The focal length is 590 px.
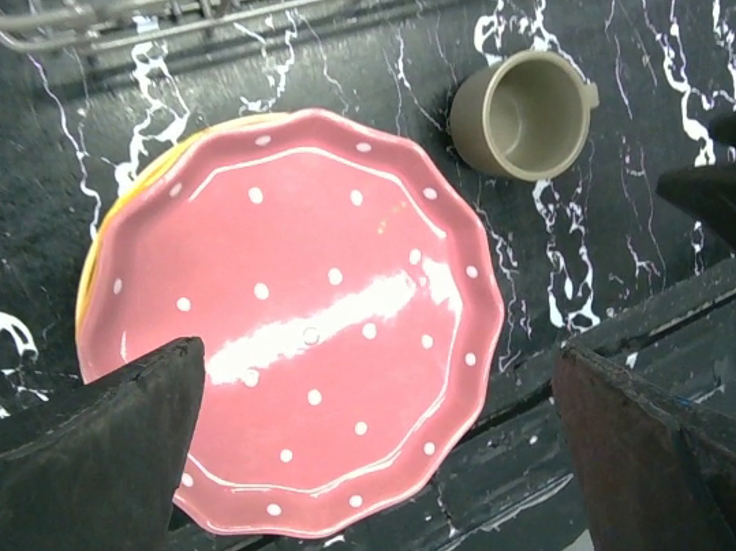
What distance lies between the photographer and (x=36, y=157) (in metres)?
0.277

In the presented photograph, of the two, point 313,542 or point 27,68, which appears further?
point 313,542

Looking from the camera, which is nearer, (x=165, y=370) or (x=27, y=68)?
(x=165, y=370)

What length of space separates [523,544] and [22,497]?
1.337ft

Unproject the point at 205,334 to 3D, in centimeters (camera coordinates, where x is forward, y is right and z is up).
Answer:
(26.5, -7.2, -2.7)

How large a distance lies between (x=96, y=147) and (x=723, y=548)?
291 millimetres

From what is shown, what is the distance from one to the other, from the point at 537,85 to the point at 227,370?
0.224 metres

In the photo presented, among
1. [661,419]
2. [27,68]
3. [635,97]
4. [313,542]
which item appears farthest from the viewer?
[635,97]

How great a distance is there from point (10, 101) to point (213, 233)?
0.367 ft

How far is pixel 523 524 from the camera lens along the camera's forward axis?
41.2 centimetres

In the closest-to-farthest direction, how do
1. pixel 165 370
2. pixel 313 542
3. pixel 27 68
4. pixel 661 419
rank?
1. pixel 661 419
2. pixel 165 370
3. pixel 27 68
4. pixel 313 542

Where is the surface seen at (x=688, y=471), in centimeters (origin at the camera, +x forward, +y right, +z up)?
(8.1, 4.6, -2.8)

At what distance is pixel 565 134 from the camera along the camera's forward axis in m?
0.325

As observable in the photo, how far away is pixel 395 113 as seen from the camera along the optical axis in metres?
0.334

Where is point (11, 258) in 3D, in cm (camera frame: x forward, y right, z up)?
(27.9, -16.7, 0.8)

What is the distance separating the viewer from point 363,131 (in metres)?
0.271

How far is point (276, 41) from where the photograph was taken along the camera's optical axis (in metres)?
0.306

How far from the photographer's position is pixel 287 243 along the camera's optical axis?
27.5cm

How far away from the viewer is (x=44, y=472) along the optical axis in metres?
0.081

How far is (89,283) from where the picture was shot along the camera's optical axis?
23.7 cm

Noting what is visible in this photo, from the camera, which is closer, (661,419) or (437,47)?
(661,419)

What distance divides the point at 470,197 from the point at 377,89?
85 millimetres

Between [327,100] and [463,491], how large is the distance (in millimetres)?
266
